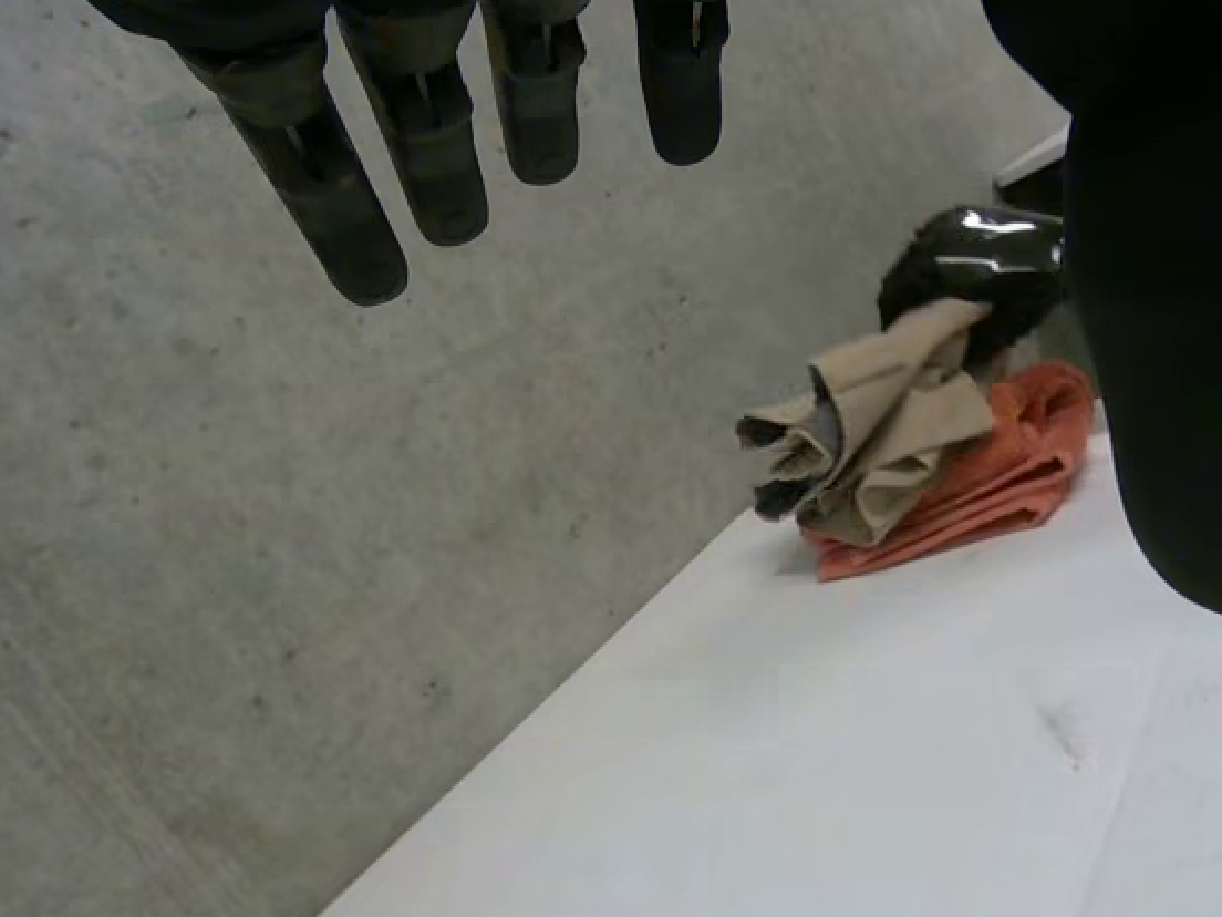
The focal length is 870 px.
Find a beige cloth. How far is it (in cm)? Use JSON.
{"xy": [864, 444], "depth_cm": 60.5}
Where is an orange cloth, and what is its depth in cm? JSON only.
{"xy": [1010, 477], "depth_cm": 58.5}
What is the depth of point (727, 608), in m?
0.75
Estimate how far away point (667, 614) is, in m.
0.82
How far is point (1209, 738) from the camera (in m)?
0.34
